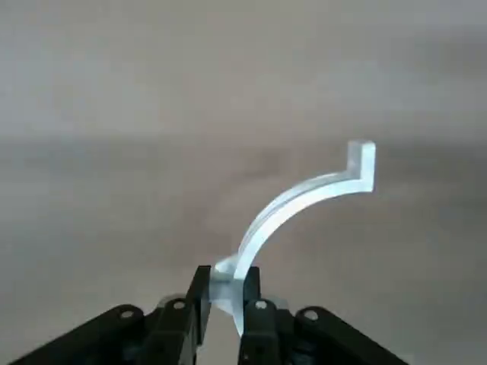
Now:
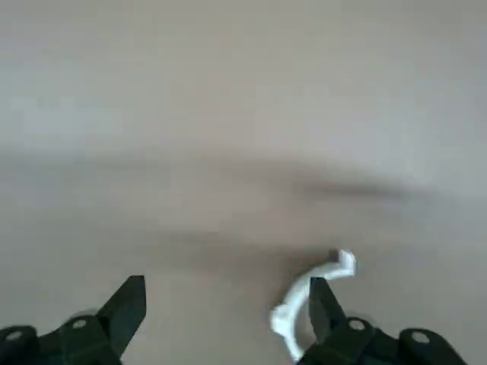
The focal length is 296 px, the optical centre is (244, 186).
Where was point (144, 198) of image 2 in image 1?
[40, 63]
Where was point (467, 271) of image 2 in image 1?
out of view
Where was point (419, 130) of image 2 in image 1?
out of view
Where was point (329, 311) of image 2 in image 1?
on the gripper
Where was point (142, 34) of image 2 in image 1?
out of view
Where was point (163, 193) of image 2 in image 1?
[66, 53]
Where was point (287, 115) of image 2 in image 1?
out of view
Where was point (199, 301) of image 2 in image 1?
[141, 206]
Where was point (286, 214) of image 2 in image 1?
[247, 68]
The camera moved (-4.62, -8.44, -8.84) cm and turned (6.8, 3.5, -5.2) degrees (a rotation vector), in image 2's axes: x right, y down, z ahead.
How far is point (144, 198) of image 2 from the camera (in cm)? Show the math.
In image 1: (40, 63)
Lens distortion: small
Without the rotation = (40, 63) rotated by (-6.8, -3.5, 5.2) degrees = (33, 80)
Parallax in y = 80 - 198 = -118 px
Pixels from centre = 80 - 186 = -106 px
Depth = (focal length * move down - pixels from centre * move ahead) / parallax = (296 * (-8.44) - (-106) * (-8.84)) / (-118) = (-2498.24 - 937.04) / (-118) = -3435.28 / (-118) = 29.1 cm
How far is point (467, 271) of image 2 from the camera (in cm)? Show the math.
In image 1: out of view, so can't triangulate
Estimated depth ≈ 31.2 cm
